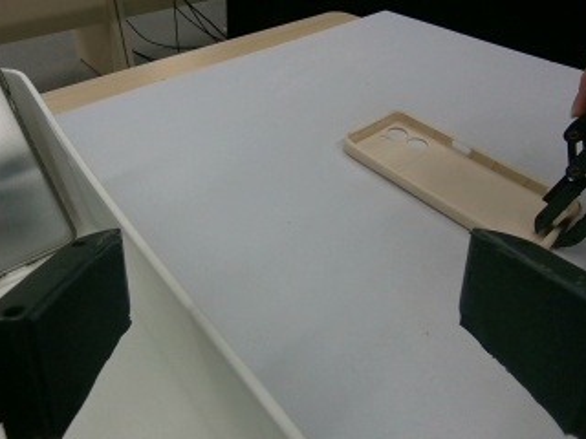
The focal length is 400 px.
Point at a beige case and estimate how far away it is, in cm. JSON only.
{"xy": [469, 187], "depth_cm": 31.2}
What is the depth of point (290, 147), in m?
0.34
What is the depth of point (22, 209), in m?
0.23
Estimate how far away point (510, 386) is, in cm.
19.7
